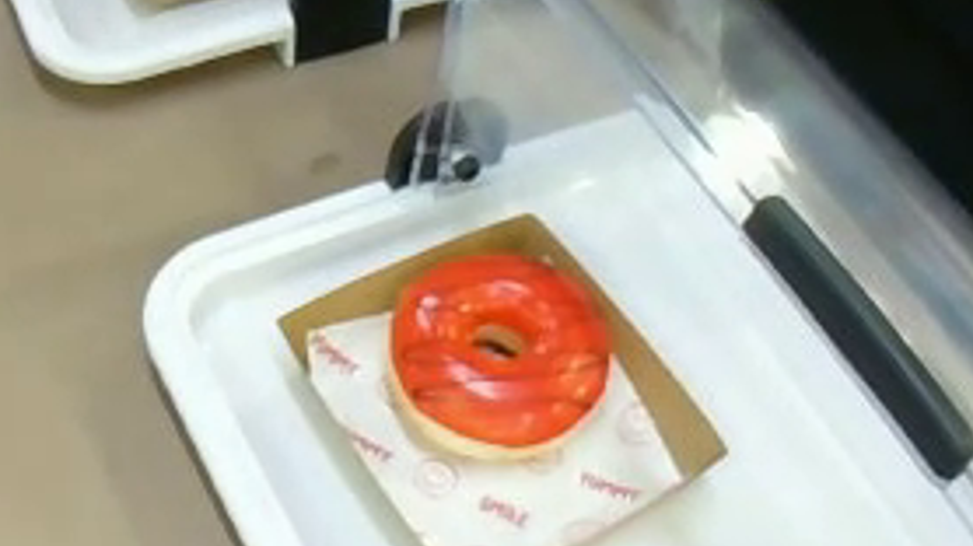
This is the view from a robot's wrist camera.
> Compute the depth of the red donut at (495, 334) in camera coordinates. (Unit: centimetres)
That's 51.1 cm.
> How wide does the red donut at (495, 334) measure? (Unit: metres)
Around 0.088 m across.
